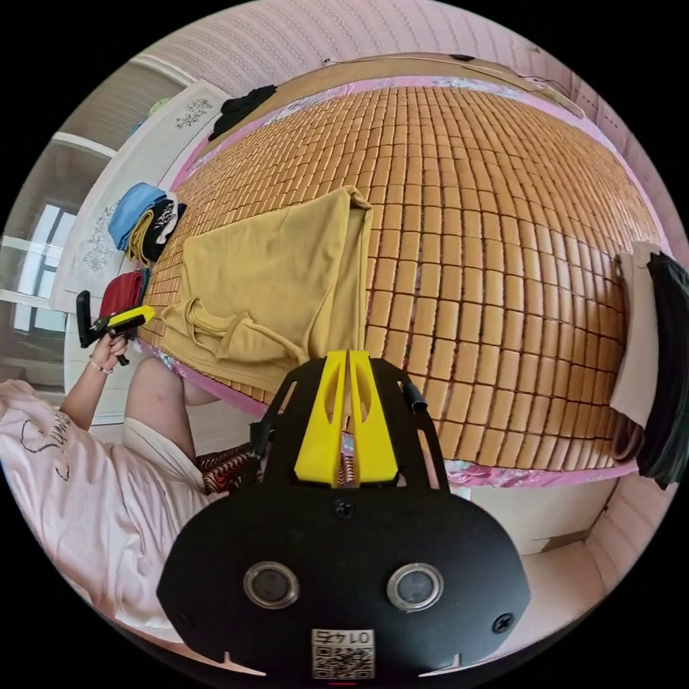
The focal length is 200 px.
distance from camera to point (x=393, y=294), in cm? Approx. 21.7 centimeters
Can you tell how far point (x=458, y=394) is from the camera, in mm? Approx. 185 millimeters
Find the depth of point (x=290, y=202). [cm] Approx. 29.7 centimeters
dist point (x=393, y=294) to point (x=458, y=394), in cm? Approx. 12.8 centimeters
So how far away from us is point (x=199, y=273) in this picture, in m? Approx. 0.361 meters
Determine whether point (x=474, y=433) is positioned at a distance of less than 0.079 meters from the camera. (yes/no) No
